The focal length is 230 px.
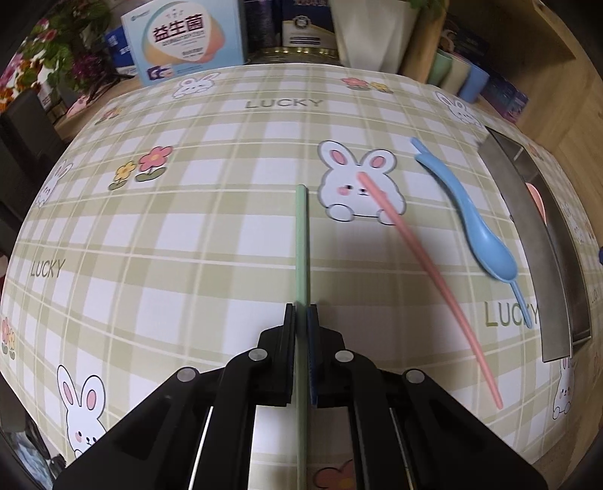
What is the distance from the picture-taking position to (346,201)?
171 millimetres

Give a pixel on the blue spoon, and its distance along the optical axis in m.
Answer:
[475, 222], 0.151 m

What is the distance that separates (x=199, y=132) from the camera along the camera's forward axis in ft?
0.699

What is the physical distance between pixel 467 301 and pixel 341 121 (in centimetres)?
21.4

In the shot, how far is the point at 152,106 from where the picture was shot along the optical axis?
260 mm

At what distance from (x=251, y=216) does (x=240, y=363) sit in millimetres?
111

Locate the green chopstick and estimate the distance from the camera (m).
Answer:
(302, 241), 0.154 m

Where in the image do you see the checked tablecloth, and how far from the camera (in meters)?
(151,245), 0.150 meters

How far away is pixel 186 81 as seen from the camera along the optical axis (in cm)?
29.6

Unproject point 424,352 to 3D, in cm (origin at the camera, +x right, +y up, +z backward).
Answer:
(7.9, -6.4, -12.1)

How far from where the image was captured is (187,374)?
0.064 metres

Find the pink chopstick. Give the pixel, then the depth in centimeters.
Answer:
(436, 275), 14.5 centimeters

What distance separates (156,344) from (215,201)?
0.113 metres

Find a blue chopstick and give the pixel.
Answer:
(522,301)

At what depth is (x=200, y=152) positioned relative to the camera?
197mm

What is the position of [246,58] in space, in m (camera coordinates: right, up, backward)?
(-0.118, 0.428, -0.374)

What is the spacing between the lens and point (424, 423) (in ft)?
0.143

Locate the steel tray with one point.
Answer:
(554, 271)

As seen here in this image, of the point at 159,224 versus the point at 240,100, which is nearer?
the point at 159,224

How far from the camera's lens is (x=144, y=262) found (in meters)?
0.144

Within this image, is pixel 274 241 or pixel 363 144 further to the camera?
pixel 363 144

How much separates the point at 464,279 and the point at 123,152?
1.241 feet
